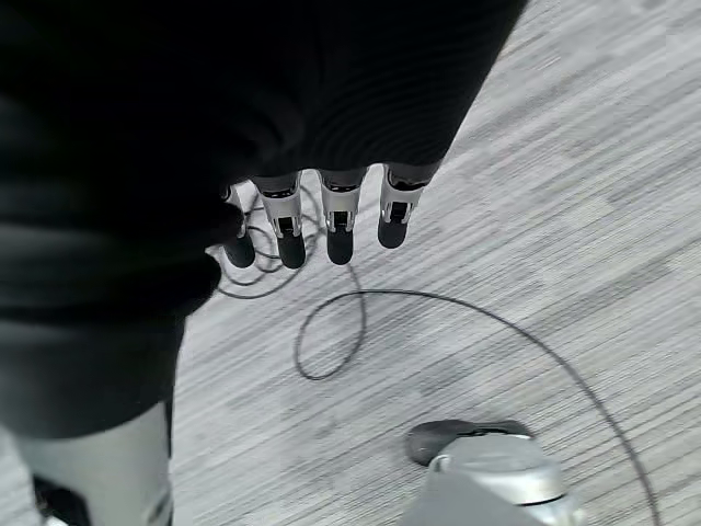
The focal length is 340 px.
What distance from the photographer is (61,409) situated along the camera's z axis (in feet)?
0.180

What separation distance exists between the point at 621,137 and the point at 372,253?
1.522 feet

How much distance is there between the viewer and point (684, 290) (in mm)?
517

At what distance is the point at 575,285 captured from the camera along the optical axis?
56.2 cm

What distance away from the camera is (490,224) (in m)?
0.618

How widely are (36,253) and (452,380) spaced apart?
2.039 feet

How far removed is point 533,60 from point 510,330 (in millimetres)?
515

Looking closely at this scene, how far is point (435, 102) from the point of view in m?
0.063

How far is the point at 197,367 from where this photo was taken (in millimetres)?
773

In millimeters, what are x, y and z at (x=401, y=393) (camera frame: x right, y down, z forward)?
(120, 202, 614)

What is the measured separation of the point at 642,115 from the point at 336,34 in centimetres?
79.0

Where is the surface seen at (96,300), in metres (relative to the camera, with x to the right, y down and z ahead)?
(-0.035, 0.003, 0.051)

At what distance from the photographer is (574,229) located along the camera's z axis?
0.579 meters

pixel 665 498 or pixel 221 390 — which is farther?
pixel 221 390

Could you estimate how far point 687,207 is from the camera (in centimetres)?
53.5

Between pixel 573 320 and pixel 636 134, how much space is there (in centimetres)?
33.8

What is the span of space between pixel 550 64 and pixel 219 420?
957 millimetres

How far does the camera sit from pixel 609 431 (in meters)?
0.517

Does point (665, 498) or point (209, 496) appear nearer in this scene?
point (665, 498)

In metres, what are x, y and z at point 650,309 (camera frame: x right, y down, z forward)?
(0.484, 0.044, 0.527)
